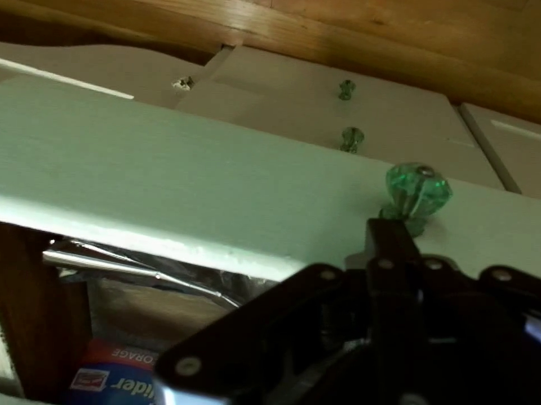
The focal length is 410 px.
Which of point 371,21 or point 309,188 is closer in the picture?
point 309,188

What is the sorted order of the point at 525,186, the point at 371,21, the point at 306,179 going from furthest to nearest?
the point at 371,21
the point at 525,186
the point at 306,179

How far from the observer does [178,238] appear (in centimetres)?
16.6

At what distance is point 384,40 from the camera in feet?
2.649

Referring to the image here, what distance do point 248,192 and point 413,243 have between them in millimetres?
80

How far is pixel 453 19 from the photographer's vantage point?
765mm

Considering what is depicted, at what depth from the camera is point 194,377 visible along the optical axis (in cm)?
8.4

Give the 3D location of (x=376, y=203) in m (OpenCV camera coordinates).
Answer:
(0.051, 0.001, 0.196)

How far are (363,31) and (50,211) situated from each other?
77.2 centimetres

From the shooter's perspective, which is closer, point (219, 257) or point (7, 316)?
point (219, 257)

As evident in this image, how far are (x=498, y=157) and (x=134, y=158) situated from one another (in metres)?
0.618

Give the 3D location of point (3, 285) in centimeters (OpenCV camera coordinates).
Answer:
(-14.4, 4.5, 23.8)

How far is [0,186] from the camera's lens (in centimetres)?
17.3

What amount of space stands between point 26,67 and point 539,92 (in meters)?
0.903

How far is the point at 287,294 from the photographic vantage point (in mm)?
110

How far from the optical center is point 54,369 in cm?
30.3

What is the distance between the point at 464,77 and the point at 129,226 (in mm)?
834

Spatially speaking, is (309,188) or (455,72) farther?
(455,72)

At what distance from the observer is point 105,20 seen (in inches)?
34.62

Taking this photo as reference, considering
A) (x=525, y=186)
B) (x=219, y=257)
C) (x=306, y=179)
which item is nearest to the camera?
(x=219, y=257)

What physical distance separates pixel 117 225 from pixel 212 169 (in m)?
0.053

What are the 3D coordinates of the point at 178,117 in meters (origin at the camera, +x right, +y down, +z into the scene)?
(-0.049, -0.046, 0.229)

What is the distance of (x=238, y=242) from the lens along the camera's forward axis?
0.548ft
